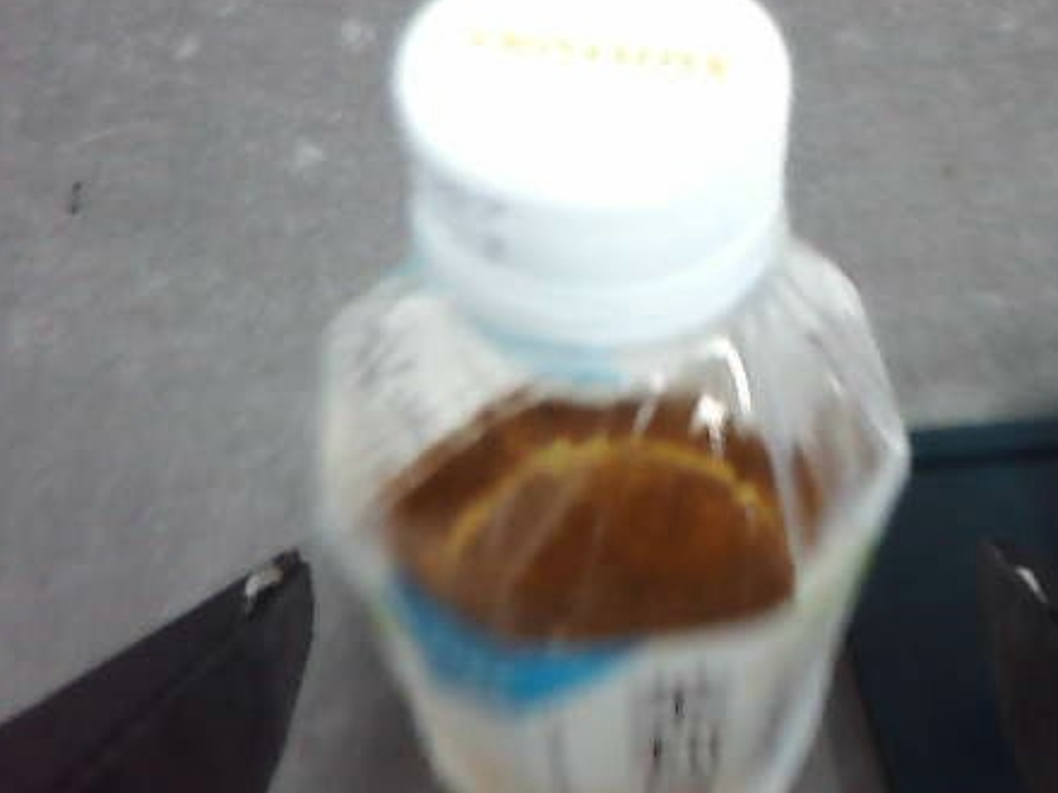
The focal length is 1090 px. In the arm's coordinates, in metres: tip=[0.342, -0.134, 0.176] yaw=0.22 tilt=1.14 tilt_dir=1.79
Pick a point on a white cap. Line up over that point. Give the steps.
White cap: pixel (595, 75)
Spot straight below the gripper: (656, 578)
Gap right in the image ~ -0.006 m
Gap up in the image ~ 0.015 m
Image right, in the arm's axes = (cos(yaw), sin(yaw)) = (cos(0.22), sin(0.22)) = (0.976, 0.218)
Image up, in the arm's axes = (-sin(yaw), cos(yaw)) = (-0.218, 0.976)
Move = gap right * image right + gap up * image up = -0.006 * (0.976, 0.218) + 0.015 * (-0.218, 0.976) = (-0.009, 0.013) m
New position = tip + move = (0.342, -0.134) + (-0.009, 0.013) = (0.333, -0.121) m
Distance to move = sqrt((-0.009)**2 + 0.013**2) = 0.016 m
Lined up before moving (within 0.02 m)? 0.016 < 0.02, so yes
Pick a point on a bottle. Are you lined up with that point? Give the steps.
Bottle: pixel (595, 534)
Spot straight below the gripper: (656, 578)
Gap right in the image ~ -0.007 m
Gap up in the image ~ -0.007 m (measured parallel to the ground, though from here the point appears above the landing spot)
Image right, in the arm's axes = (cos(yaw), sin(yaw)) = (cos(0.22), sin(0.22)) = (0.976, 0.218)
Image up, in the arm's axes = (-sin(yaw), cos(yaw)) = (-0.218, 0.976)
Move = gap right * image right + gap up * image up = -0.007 * (0.976, 0.218) + (-0.007) * (-0.218, 0.976) = (-0.005, -0.008) m
New position = tip + move = (0.342, -0.134) + (-0.005, -0.008) = (0.337, -0.142) m
Distance to move = sqrt((-0.005)**2 + (-0.008)**2) = 0.009 m
Lined up (within 0.02 m)? 0.009 < 0.02, so yes
